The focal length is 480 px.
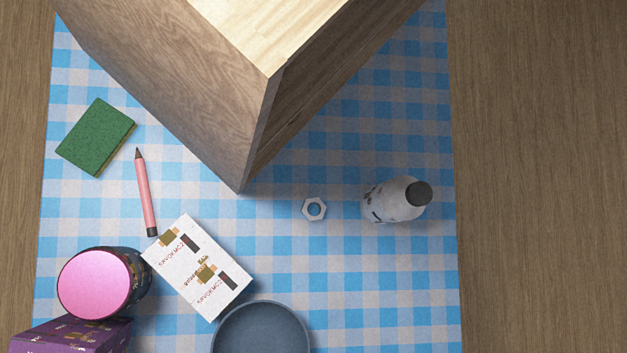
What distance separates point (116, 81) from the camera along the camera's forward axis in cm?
68.2

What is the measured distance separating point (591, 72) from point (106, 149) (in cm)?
166.6

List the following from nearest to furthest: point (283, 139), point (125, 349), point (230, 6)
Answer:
point (230, 6), point (125, 349), point (283, 139)

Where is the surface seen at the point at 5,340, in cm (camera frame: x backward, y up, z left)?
(-124.2, -42.2, 79.5)

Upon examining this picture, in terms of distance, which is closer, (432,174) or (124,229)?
(124,229)

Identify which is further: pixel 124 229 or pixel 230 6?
pixel 124 229

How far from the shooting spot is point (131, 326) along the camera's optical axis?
2.071ft

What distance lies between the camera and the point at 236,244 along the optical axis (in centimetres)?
68.1

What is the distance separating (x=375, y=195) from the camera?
65.1 centimetres

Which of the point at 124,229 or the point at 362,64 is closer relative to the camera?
the point at 124,229

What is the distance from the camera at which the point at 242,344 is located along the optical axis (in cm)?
65.9

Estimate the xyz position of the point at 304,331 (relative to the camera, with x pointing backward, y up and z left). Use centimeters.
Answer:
(-63.4, -20.4, 1.2)

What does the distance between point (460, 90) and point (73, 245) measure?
1294 mm

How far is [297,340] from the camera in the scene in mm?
653

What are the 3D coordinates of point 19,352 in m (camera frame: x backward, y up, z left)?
(-0.433, -0.158, 0.264)

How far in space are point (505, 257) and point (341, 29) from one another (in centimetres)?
126.2

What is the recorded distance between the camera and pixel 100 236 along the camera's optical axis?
25.58 inches

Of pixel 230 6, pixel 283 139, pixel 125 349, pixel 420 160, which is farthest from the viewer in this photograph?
pixel 420 160

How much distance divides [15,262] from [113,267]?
956 millimetres

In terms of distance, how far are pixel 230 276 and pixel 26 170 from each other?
0.983 m

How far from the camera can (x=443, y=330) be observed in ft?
2.354

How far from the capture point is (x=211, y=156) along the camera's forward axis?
0.564 metres

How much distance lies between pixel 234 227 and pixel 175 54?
16.00 inches
